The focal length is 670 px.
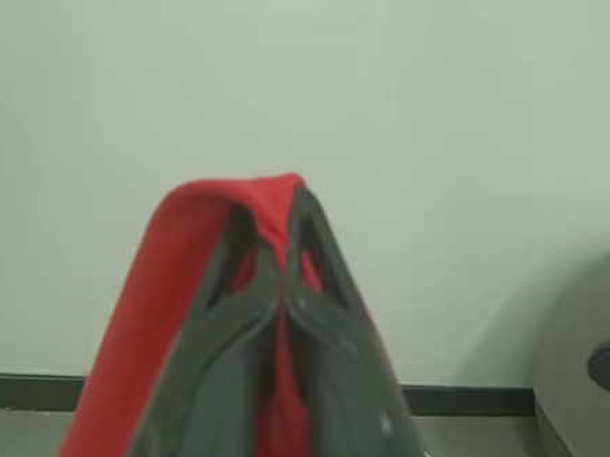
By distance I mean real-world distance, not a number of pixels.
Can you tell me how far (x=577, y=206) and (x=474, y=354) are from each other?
22.9 cm

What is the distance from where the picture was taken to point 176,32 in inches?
23.47

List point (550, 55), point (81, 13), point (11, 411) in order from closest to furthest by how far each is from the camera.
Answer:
point (81, 13), point (550, 55), point (11, 411)

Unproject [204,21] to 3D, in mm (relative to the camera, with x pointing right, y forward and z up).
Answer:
(-91, 596, 190)

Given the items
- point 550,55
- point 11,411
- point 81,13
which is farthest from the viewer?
point 11,411

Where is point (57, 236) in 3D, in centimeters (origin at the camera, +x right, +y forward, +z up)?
(-25.3, 67.6, -0.8)

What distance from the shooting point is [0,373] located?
746mm

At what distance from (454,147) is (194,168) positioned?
0.898 ft

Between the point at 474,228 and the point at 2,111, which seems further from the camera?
the point at 474,228

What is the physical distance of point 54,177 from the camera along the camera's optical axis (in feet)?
2.114

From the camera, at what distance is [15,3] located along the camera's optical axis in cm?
55.7

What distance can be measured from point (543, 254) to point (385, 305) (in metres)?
0.197

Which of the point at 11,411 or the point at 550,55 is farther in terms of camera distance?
the point at 11,411

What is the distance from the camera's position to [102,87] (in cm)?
60.9

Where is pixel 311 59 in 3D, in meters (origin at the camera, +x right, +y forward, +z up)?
(0.008, 0.634, 0.163)

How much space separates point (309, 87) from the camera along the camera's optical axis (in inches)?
25.51

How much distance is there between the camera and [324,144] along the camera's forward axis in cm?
68.2

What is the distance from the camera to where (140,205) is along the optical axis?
67.5 centimetres

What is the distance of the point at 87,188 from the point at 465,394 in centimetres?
55.4

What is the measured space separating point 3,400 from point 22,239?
0.703 ft

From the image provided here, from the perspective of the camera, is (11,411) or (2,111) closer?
(2,111)

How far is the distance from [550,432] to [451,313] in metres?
0.170

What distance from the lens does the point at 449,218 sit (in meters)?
0.757
